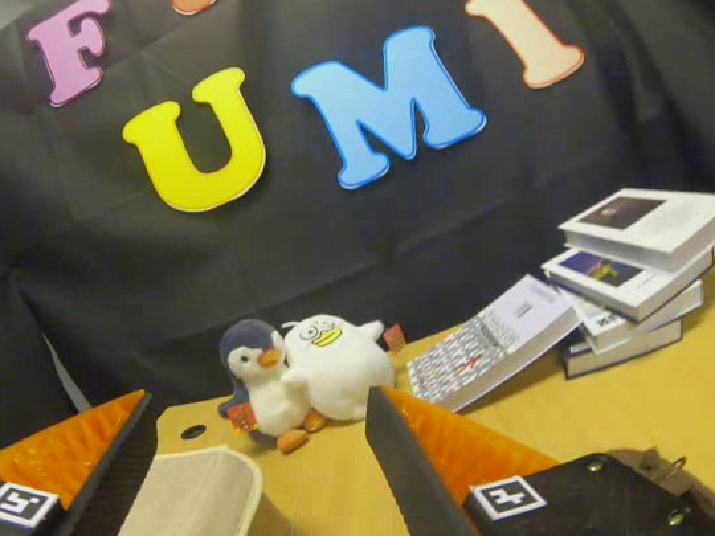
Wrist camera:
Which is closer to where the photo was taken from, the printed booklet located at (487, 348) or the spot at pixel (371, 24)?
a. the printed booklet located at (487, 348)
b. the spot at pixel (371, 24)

a.

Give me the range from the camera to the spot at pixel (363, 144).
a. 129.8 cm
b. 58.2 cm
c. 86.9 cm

c.

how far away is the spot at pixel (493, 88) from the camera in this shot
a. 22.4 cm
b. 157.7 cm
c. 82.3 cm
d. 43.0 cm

c.

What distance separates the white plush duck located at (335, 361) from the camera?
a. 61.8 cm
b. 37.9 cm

a.

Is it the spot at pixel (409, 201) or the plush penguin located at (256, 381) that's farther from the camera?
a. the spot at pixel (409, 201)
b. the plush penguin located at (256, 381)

a.

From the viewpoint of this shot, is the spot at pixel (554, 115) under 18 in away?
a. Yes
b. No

b.

